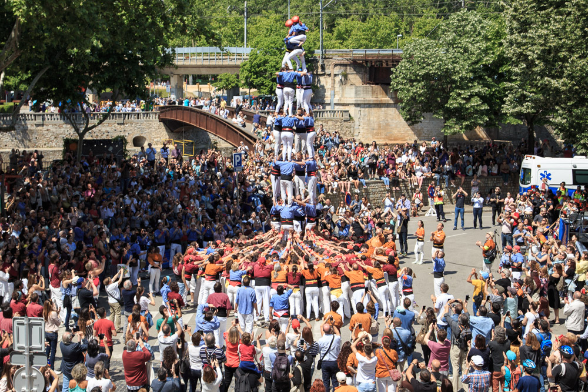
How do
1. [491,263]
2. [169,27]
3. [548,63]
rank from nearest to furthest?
[491,263] < [169,27] < [548,63]

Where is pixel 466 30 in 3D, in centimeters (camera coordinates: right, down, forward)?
(957, -919, 3869)

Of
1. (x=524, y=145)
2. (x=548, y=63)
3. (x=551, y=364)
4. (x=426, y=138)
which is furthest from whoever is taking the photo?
(x=426, y=138)

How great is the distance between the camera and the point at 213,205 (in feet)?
85.7

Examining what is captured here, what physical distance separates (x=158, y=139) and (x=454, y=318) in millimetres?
38287

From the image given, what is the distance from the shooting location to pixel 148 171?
2739cm

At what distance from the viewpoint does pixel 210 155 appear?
3167 cm

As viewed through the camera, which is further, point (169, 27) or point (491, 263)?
point (169, 27)

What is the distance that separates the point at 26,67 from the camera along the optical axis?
83.3 feet

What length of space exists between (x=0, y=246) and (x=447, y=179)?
2143 cm

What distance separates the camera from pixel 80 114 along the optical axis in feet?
147

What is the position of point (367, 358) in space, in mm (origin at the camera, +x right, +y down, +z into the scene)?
(1191, 2620, 11266)

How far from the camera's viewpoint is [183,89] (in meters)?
71.5

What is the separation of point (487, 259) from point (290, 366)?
393 inches

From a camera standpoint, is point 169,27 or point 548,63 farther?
point 548,63

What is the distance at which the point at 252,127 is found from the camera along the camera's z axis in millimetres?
41594

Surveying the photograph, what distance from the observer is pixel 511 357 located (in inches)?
469

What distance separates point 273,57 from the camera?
55.2 meters

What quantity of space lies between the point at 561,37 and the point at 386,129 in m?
19.6

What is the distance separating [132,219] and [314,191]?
6559 millimetres

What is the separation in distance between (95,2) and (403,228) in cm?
1214

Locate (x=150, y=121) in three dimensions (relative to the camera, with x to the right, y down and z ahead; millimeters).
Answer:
(-9912, -5170, 48312)
